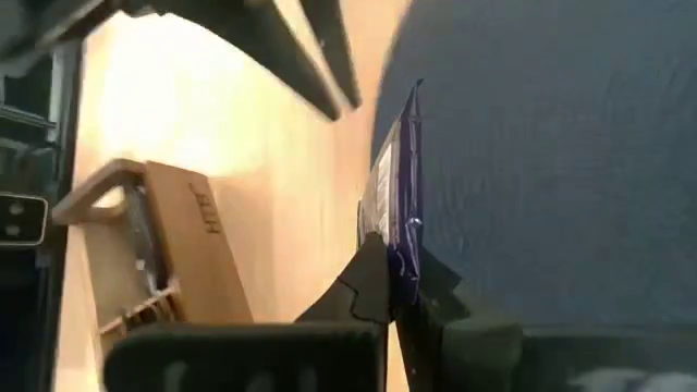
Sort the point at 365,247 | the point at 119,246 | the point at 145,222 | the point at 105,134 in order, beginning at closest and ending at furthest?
the point at 365,247
the point at 145,222
the point at 119,246
the point at 105,134

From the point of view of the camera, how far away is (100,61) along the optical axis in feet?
1.097

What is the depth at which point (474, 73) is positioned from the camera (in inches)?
7.25

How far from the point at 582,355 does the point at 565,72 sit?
0.171m

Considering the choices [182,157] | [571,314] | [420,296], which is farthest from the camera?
[182,157]

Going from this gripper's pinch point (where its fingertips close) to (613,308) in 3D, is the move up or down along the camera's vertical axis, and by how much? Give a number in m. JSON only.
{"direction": "down", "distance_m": 0.029}

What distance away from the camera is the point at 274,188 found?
0.748 ft

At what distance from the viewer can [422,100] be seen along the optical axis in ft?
0.636

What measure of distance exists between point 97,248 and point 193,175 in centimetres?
7.6

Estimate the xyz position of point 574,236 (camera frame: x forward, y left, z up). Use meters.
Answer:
(0.156, -0.100, -0.018)

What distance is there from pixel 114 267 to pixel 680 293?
0.990 ft

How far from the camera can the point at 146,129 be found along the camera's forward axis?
29.1cm

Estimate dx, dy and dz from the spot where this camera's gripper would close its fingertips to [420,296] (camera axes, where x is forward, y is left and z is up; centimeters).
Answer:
(-4.0, -0.4, -0.1)

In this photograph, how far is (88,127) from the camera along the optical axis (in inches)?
12.88

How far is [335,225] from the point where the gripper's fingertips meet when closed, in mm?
98

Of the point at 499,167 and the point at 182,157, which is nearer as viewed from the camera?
the point at 499,167

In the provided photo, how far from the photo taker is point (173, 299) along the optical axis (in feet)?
0.611

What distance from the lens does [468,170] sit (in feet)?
0.586

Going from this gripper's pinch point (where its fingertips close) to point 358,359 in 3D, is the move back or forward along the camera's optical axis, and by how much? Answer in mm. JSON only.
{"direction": "back", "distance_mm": 74}

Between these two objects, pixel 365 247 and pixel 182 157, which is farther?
pixel 182 157

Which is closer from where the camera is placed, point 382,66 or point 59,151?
point 382,66

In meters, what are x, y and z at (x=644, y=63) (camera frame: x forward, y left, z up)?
(0.154, -0.130, 0.058)

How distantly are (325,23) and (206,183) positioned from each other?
0.168m

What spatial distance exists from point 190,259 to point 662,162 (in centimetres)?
23.6

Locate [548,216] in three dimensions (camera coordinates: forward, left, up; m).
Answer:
(0.161, -0.092, -0.009)

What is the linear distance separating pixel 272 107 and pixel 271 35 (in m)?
0.122

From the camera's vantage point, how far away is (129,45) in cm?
31.8
